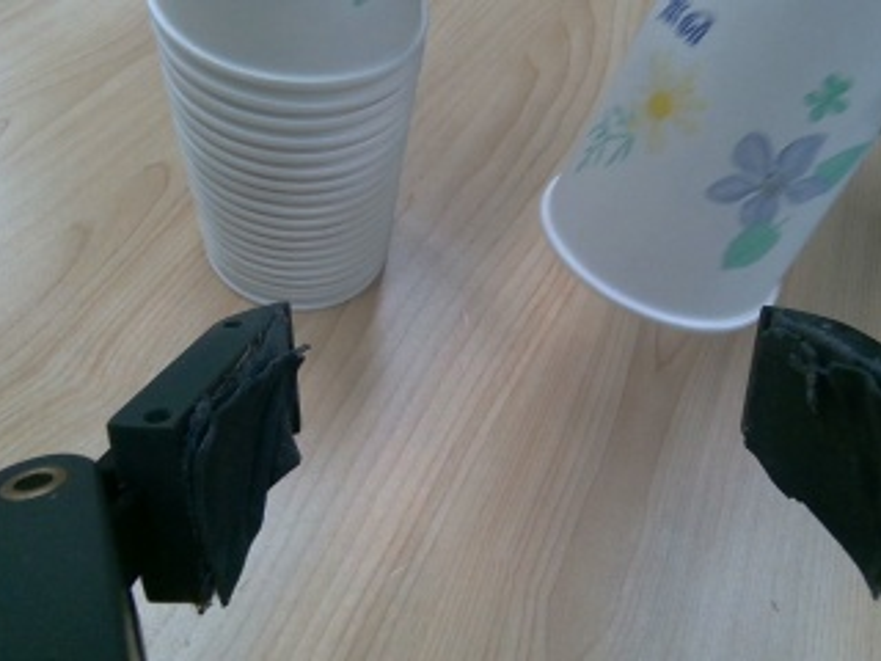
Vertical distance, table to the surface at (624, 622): 0.0 cm
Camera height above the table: 19.7 cm
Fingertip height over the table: 10.5 cm
